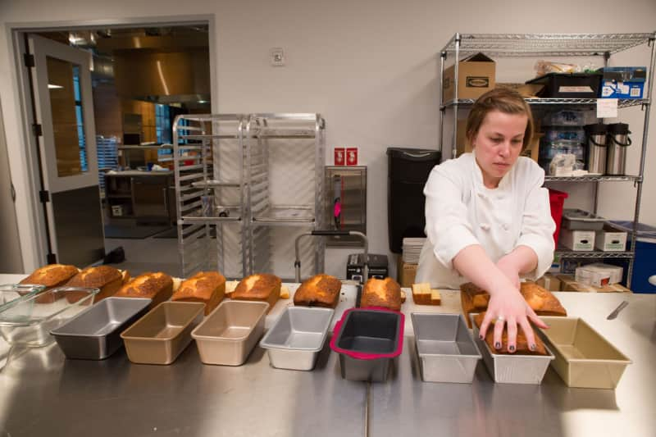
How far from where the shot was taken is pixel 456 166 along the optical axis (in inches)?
62.0

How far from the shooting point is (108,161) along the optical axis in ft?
23.0

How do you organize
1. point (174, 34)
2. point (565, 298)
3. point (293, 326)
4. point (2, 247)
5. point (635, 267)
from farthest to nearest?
point (174, 34) > point (2, 247) > point (635, 267) > point (565, 298) > point (293, 326)

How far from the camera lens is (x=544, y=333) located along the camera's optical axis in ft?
3.52

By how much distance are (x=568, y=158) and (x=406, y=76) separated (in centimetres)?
129

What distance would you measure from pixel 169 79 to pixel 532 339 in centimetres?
535

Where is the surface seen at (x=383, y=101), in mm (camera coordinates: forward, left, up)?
(3355, -430, 911)

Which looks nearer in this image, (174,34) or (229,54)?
(229,54)

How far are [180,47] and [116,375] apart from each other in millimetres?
4903

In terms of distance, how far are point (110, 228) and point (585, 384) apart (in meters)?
6.42

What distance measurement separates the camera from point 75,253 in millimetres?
4266

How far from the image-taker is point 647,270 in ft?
9.95

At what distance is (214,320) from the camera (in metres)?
1.16

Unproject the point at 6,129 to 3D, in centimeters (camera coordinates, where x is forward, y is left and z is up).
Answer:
(362, 270, 75)

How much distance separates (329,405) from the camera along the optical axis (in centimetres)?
90

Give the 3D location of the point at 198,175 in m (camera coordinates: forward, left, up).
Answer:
(3.50, 1.05, 0.35)

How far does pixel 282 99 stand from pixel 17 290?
8.27ft

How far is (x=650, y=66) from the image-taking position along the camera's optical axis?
283cm

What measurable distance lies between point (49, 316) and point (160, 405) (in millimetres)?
467

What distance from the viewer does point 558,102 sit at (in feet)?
9.12

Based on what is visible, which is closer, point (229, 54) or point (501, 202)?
point (501, 202)

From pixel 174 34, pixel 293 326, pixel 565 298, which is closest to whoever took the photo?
pixel 293 326

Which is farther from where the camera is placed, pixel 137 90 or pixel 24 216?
pixel 137 90
